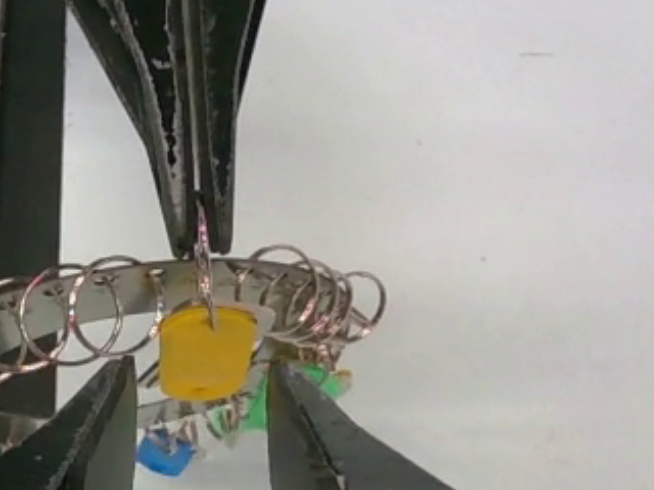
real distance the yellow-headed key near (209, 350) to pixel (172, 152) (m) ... 0.049
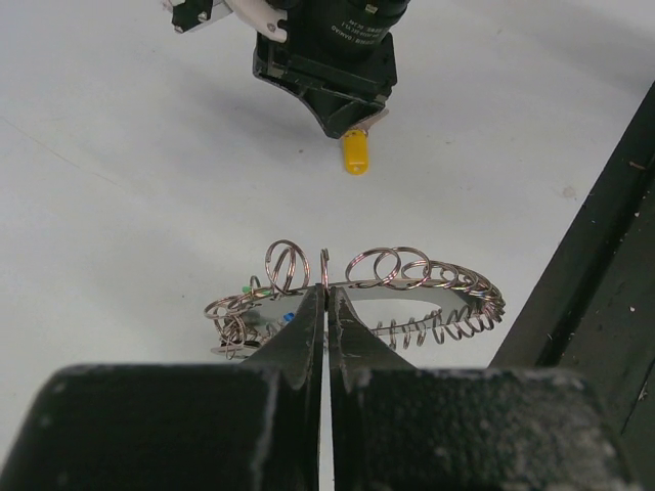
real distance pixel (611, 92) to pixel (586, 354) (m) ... 0.285
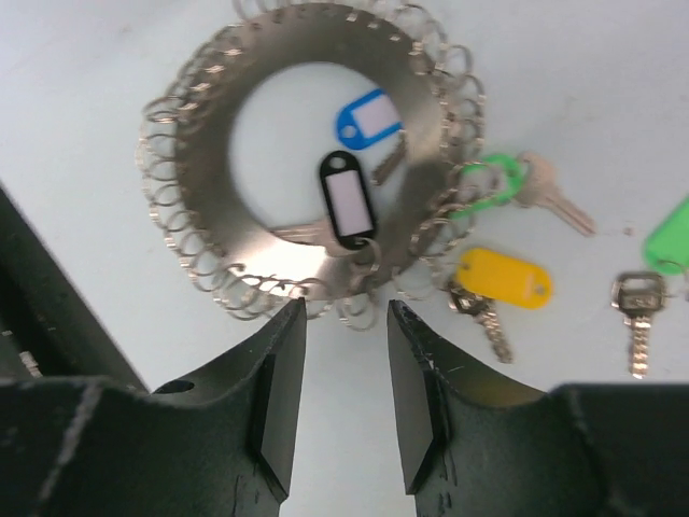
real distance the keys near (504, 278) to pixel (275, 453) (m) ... 0.149
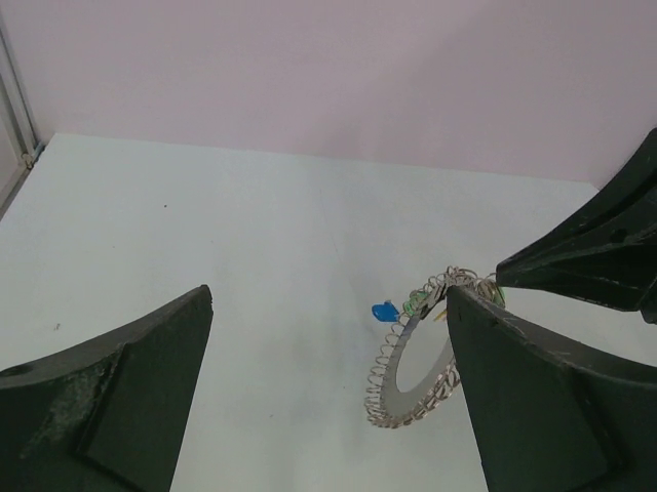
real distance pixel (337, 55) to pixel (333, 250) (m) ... 0.317
